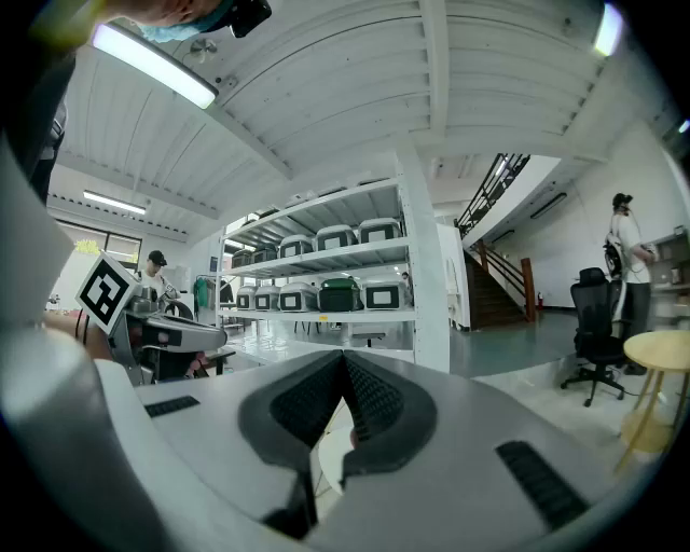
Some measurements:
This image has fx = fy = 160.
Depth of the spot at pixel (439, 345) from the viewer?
1.13 m
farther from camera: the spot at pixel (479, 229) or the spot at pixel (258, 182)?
the spot at pixel (479, 229)
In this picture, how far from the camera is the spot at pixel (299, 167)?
1.99 m
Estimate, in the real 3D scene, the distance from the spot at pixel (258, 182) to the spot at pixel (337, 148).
1.33 m
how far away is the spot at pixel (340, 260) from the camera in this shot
1.34 m
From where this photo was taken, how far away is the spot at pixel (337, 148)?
1.71 m
